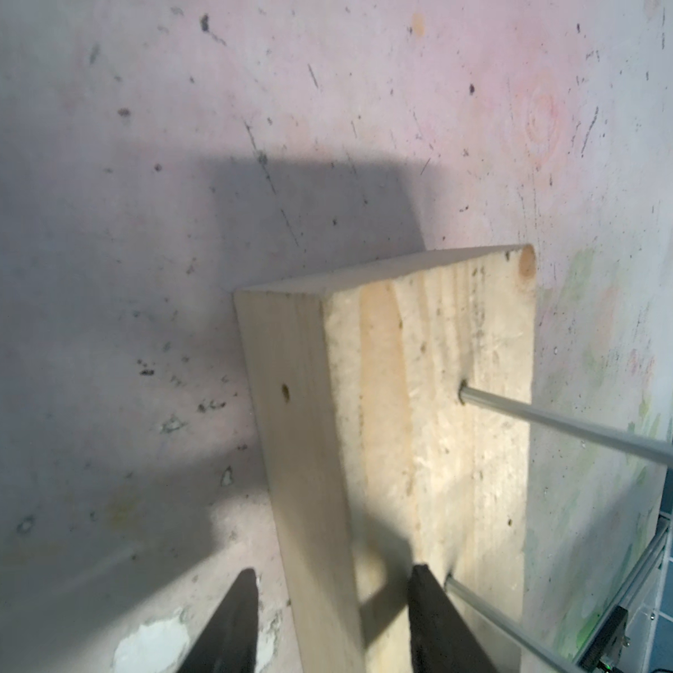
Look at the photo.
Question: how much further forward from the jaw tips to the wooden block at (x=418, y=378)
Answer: 1.2 cm.

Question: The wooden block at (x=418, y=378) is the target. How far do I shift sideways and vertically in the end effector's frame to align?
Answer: 1.9 cm right / 4.6 cm up.

